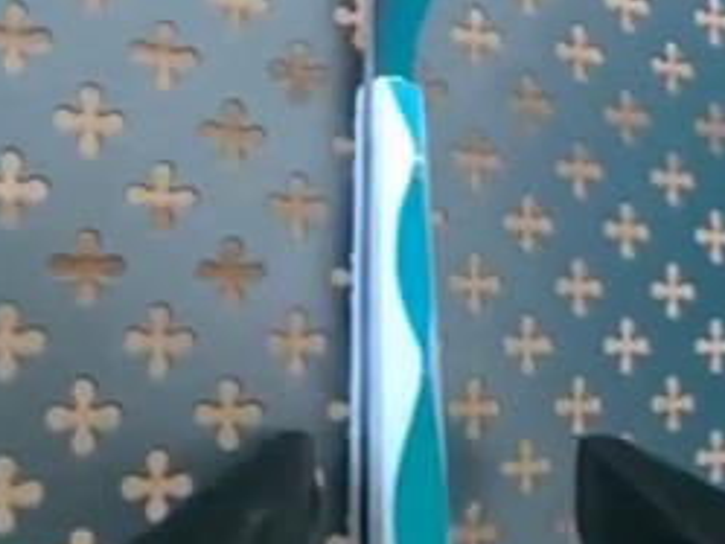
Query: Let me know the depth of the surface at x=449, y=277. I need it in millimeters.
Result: Roughly 119 millimeters from the viewpoint.
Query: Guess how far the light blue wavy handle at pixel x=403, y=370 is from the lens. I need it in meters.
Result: Maybe 0.106 meters.
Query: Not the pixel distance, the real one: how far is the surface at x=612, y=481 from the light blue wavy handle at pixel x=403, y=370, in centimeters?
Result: They're about 2.6 centimeters apart.
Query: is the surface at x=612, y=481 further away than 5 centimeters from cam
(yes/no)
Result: yes
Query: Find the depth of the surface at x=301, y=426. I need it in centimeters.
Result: Approximately 10.8 centimeters.
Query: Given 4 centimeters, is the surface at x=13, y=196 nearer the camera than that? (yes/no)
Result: no
